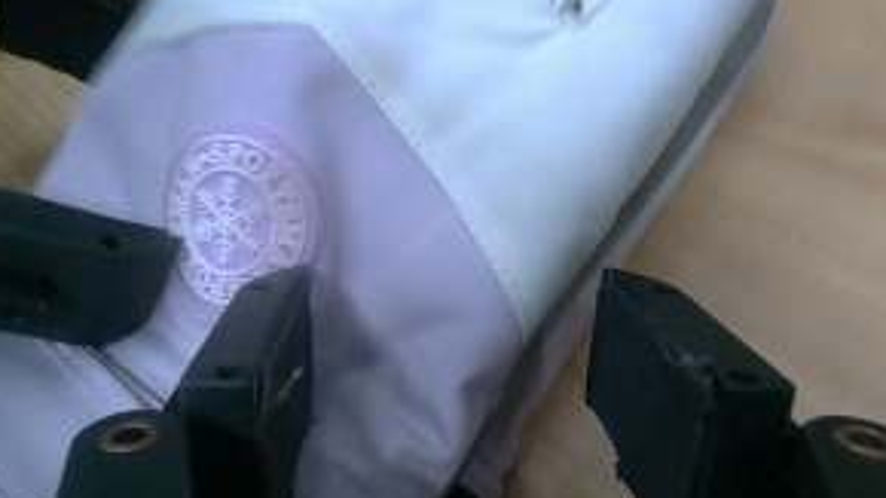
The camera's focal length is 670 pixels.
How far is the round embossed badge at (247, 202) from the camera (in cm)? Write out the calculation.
Real span ~ 2.1 cm
Opposite edges: (181, 236), (304, 174)
Span in the image = sqrt((304 - 181)**2 + (236 - 174)**2) = 138 px
Depth = focal length * real span / span in the image = 670 * 2.1 / 138 = 10.2 cm
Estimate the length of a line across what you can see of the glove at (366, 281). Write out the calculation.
Real span ~ 9.7 cm
Opposite edges: (78, 116), (541, 382)
Span in the image = sqrt((541 - 78)**2 + (382 - 116)**2) = 534 px
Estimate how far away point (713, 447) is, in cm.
6.8
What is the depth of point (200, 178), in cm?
9.4
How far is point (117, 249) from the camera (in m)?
0.087
